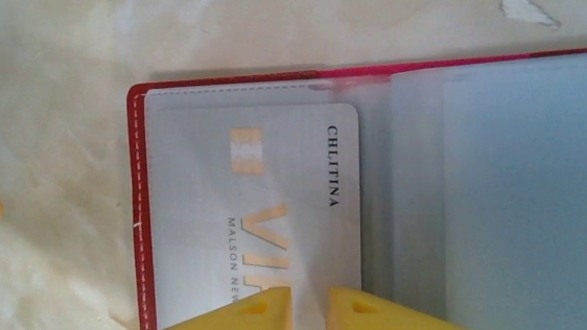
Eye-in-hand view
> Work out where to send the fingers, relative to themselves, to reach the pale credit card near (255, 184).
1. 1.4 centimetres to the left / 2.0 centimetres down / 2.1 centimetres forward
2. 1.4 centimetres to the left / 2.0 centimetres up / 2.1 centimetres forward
2.
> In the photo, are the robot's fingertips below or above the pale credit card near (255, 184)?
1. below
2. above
1.
